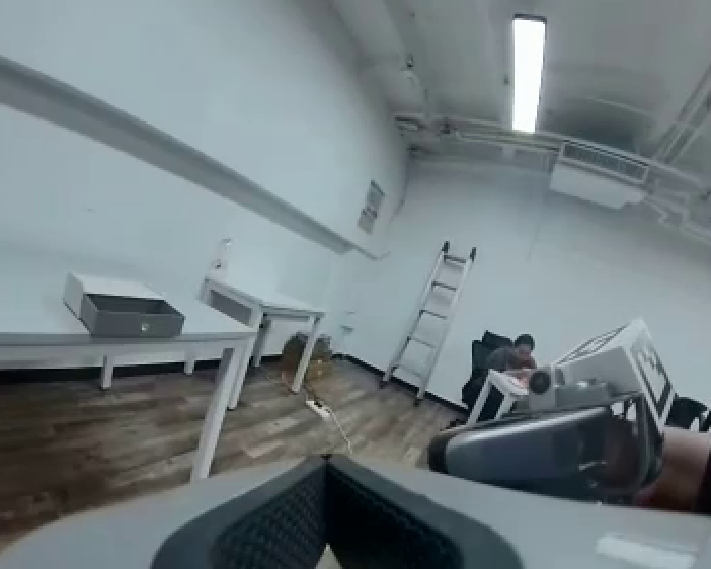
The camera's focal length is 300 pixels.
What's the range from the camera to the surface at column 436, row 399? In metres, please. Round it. It's about 3.37 metres away.
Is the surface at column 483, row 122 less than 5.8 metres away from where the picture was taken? yes
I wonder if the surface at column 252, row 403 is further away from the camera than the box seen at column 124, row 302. yes
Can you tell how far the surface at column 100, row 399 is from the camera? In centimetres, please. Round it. Close to 125 centimetres.
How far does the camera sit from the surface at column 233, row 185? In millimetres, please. Looks like 1950 millimetres.
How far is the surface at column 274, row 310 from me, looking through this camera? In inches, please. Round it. Roughly 72 inches.
